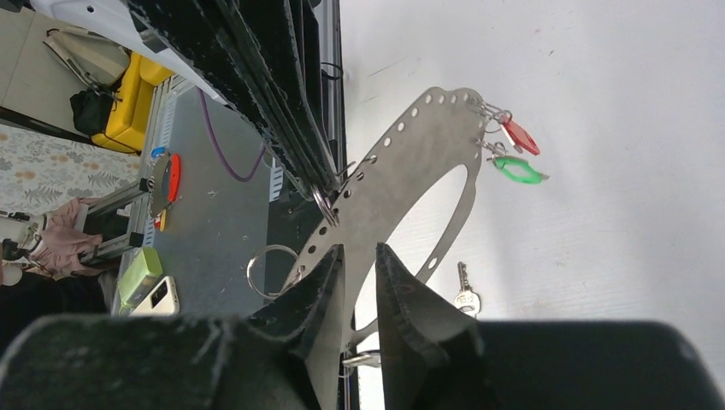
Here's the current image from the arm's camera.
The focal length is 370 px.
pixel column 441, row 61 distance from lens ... 47.1 cm.
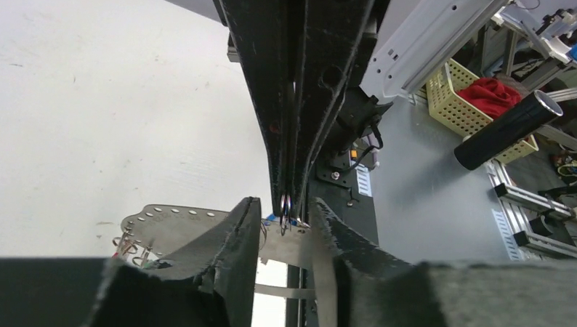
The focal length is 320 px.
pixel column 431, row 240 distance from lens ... 56.5 cm.
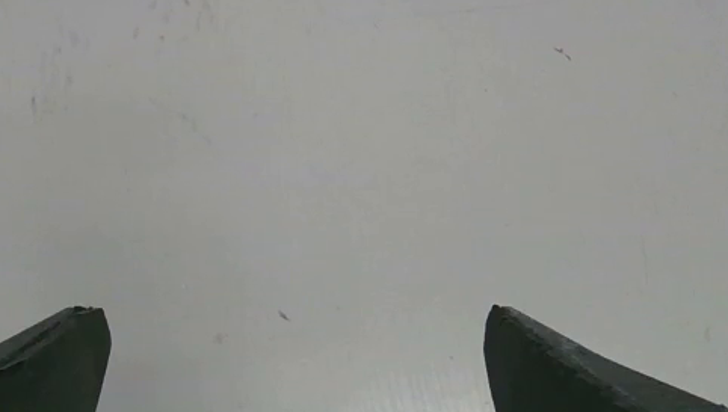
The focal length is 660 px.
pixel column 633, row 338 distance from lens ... 34.6 cm.
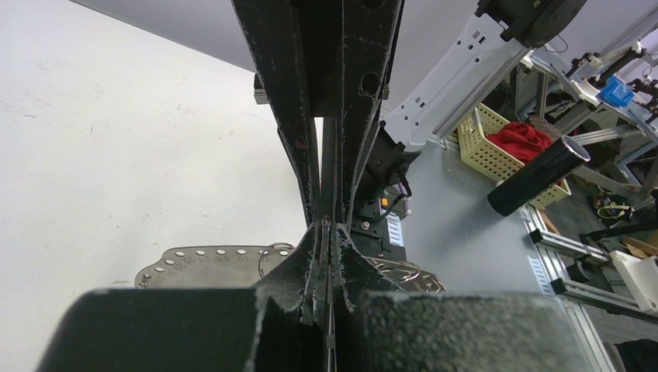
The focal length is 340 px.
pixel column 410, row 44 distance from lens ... 72.0 cm.
